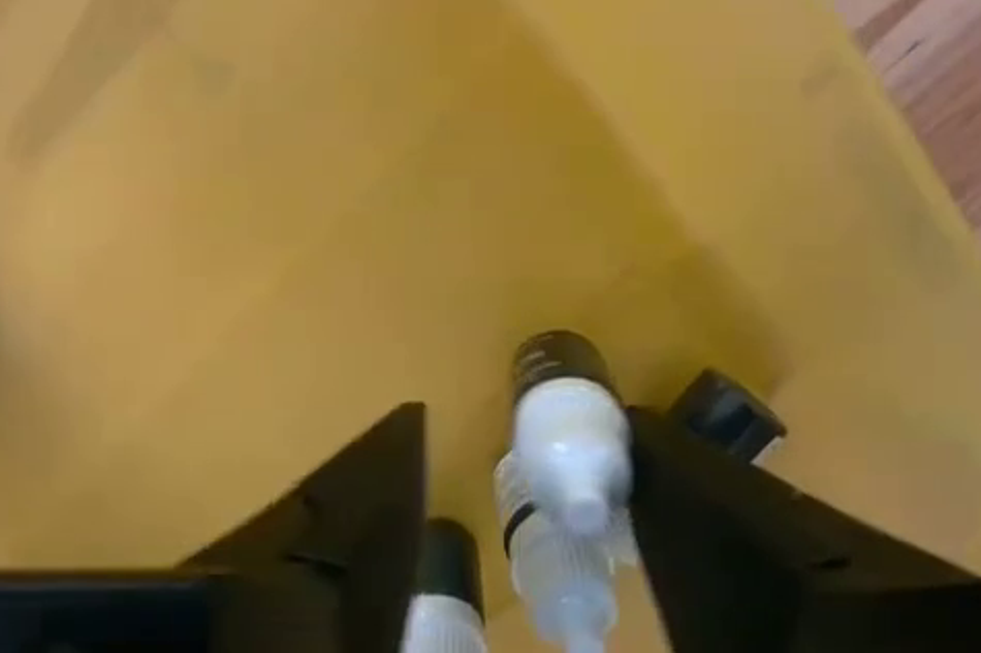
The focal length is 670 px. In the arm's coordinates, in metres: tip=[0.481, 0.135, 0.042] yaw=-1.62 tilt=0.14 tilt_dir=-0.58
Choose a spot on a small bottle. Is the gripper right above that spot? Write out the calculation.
Small bottle: at (568, 420)
Spot straight below the gripper: (538, 440)
Error right in the image ≈ 0.002 m
Error up in the image ≈ 0.008 m
Image right, in the arm's axes = (cos(yaw), sin(yaw)) = (cos(-1.62), sin(-1.62)) = (-0.049, -0.999)
Image up, in the arm's axes = (-sin(yaw), cos(yaw)) = (0.999, -0.049)
Move = error right × image right + error up × image up = 0.002 × (-0.049, -0.999) + 0.008 × (0.999, -0.049) = (0.008, -0.002) m
Goal = tip + move = (0.481, 0.135) + (0.008, -0.002) = (0.489, 0.133) m
Distance to move = √(0.008² + (-0.002)²) = 0.008 m
Lined up (within 0.02 m)? 0.008 < 0.02, so yes
